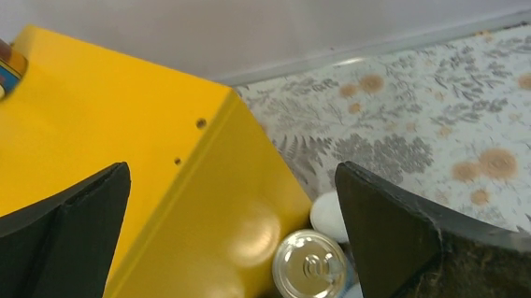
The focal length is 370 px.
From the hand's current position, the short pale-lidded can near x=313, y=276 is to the right.
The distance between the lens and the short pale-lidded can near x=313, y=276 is 0.41m.
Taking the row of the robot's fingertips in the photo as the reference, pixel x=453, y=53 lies above it.
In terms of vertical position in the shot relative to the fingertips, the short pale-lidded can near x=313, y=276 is further down.
